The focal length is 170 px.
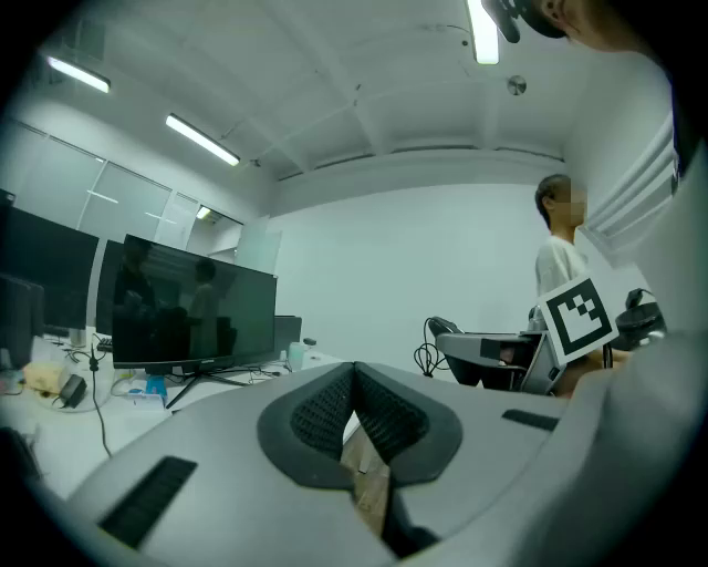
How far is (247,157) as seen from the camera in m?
2.71

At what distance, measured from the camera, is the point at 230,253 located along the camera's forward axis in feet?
9.83

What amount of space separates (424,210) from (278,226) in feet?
8.49

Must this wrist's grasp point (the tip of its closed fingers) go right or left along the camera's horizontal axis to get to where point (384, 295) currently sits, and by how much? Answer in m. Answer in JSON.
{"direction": "right", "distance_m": 0.339}

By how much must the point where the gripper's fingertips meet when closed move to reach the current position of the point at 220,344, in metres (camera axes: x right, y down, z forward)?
(-0.556, 0.204, 0.446)

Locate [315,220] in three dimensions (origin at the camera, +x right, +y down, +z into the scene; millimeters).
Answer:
(-621, -996, 2576)

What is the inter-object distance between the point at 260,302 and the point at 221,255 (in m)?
3.10

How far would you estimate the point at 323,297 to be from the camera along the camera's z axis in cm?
223.0

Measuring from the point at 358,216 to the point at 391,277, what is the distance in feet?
3.28

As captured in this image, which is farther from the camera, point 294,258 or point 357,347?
point 294,258

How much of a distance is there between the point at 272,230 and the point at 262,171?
177.3 centimetres

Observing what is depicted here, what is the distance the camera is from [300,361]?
86.9cm

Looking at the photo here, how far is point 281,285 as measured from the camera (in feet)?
8.59

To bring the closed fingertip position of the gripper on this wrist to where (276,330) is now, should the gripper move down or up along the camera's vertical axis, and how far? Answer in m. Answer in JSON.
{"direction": "down", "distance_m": 0.234}

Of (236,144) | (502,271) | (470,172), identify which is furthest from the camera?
(236,144)

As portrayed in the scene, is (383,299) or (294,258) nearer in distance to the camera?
(383,299)

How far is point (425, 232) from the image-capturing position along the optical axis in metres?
1.83

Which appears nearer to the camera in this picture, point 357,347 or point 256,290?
point 256,290

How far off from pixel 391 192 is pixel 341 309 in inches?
67.97

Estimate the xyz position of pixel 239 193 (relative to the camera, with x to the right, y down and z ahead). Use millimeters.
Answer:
(-2445, -1904, 2905)

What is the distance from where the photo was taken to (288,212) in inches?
131.22

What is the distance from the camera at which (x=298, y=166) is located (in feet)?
10.97

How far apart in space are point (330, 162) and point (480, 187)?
282.1cm

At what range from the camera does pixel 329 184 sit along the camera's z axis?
301.4 centimetres

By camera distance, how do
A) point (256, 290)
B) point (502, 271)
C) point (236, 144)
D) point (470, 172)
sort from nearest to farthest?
1. point (256, 290)
2. point (502, 271)
3. point (470, 172)
4. point (236, 144)

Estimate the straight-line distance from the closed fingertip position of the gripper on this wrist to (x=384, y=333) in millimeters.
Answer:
1811

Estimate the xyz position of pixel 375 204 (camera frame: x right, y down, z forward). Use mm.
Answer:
(295, -1082, 2177)
